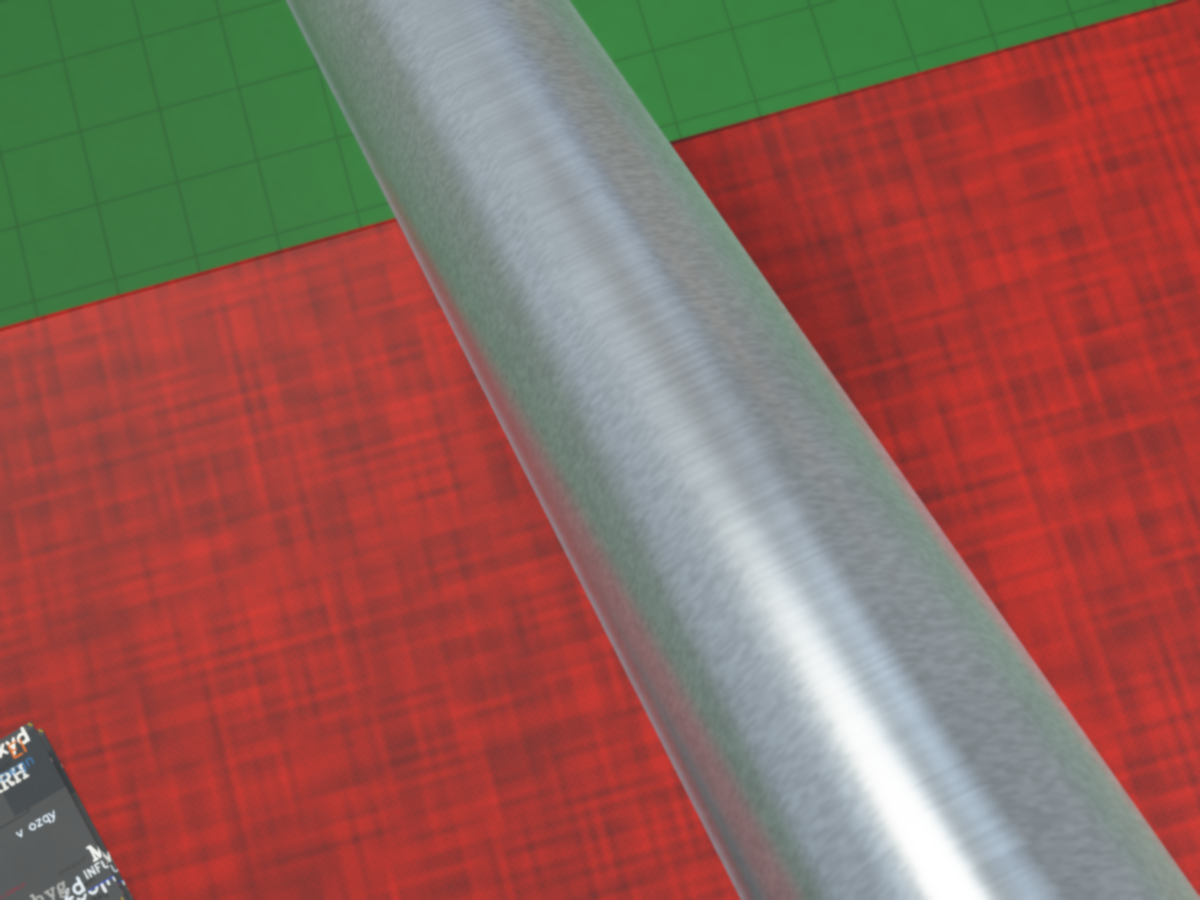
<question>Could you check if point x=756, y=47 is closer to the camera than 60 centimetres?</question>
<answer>no</answer>
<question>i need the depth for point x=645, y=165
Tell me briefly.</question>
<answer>Estimated at 34.3 centimetres.</answer>
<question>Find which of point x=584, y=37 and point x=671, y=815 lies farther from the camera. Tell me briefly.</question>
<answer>Point x=671, y=815.</answer>
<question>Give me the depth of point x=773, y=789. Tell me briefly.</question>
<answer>Estimated at 25.9 centimetres.</answer>
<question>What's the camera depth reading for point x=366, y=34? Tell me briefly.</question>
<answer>39.0 centimetres, roughly.</answer>
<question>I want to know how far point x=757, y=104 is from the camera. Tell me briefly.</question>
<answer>It's roughly 134.2 centimetres from the lens.</answer>
